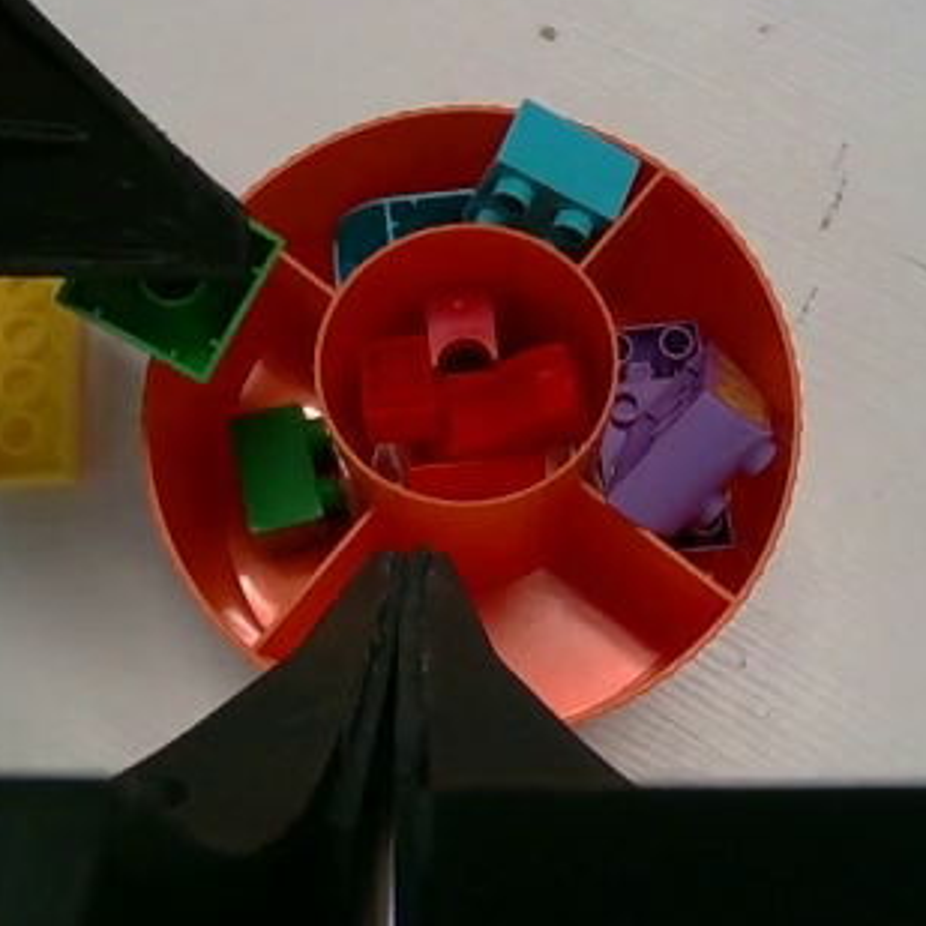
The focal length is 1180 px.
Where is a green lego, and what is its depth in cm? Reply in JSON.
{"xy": [283, 448], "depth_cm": 29.9}
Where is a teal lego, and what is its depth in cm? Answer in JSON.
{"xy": [555, 184], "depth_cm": 27.2}
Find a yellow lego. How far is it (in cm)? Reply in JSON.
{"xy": [22, 394], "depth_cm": 35.8}
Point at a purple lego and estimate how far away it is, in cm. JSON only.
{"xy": [669, 483], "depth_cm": 24.8}
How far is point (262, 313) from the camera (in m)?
0.313
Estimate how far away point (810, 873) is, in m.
0.032
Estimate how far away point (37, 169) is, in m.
0.202
